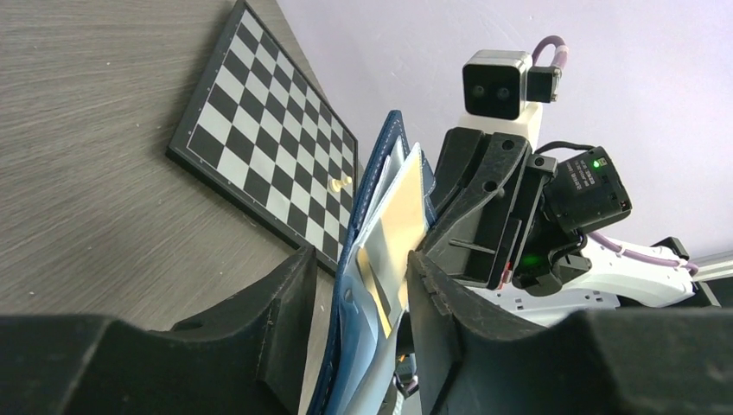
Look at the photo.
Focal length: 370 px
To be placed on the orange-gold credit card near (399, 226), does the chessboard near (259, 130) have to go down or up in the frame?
Down
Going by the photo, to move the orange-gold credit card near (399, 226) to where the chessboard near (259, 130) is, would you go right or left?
Left
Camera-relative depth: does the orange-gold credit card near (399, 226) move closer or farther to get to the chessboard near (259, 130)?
Farther
